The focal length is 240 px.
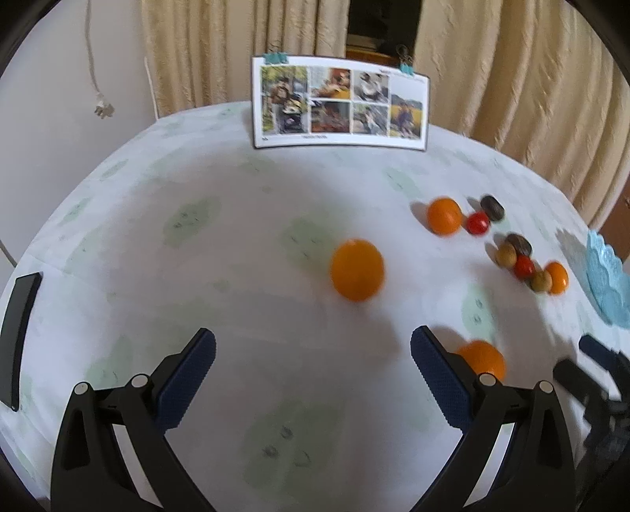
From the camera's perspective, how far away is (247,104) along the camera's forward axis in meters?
0.44

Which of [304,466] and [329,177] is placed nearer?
[304,466]

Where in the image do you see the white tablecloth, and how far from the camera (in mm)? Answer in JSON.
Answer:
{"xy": [275, 220], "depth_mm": 219}

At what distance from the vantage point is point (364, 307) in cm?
16.6

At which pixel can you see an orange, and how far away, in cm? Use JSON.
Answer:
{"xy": [357, 269], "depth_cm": 15.1}

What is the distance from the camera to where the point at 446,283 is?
0.18m

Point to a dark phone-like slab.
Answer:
(20, 335)

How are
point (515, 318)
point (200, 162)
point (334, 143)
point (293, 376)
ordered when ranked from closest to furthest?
point (293, 376) → point (515, 318) → point (200, 162) → point (334, 143)

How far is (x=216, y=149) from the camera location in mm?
317

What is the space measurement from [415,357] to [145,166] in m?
0.41

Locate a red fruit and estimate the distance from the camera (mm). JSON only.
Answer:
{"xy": [478, 223], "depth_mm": 217}

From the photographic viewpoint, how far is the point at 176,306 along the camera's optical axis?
0.508 ft

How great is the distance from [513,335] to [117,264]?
14.36 inches

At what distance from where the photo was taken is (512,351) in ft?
0.46

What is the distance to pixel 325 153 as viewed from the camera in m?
0.32

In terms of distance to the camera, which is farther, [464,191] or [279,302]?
[464,191]

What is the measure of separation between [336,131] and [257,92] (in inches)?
5.18

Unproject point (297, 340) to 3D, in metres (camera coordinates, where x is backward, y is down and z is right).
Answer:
(-0.147, 0.051, -0.009)

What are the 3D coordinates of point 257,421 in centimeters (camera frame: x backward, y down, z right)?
(-11.2, 9.1, -3.1)

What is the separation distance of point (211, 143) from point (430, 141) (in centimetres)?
41.0

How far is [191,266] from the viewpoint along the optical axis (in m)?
0.18

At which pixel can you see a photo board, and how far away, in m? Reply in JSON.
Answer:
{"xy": [341, 104], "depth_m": 0.304}
